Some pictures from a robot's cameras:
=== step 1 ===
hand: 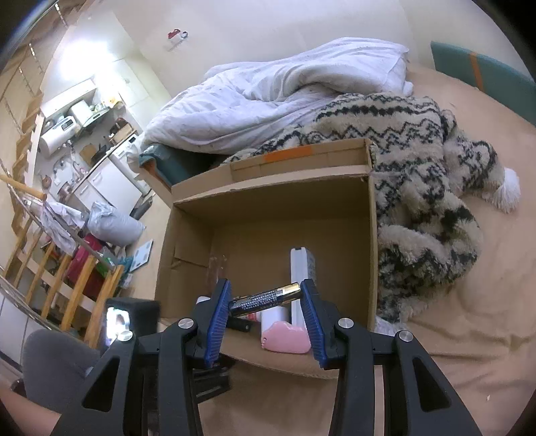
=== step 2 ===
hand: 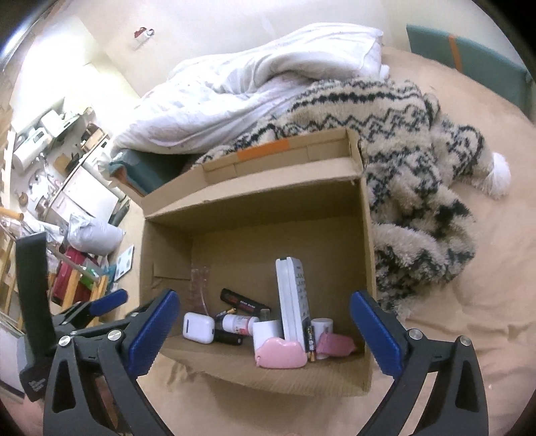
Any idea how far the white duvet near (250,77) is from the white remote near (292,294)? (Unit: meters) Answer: 0.647 m
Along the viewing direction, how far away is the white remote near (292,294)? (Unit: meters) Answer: 0.215 m
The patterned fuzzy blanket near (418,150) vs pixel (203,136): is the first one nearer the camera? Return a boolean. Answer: True
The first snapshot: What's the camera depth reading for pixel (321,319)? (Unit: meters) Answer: 0.080 m
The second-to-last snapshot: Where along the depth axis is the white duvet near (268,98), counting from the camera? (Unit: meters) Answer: 0.636 m
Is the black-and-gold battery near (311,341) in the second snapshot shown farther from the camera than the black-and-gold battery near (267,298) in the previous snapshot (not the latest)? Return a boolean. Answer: True
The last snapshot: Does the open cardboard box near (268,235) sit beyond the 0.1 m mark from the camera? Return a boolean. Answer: True
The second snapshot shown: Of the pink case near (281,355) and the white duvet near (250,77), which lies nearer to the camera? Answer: The pink case
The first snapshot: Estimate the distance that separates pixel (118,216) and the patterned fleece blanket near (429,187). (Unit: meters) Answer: 2.159 m
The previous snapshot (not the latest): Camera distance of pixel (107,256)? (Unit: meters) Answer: 1.428 m
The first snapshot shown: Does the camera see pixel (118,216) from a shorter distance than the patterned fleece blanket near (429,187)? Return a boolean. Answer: False
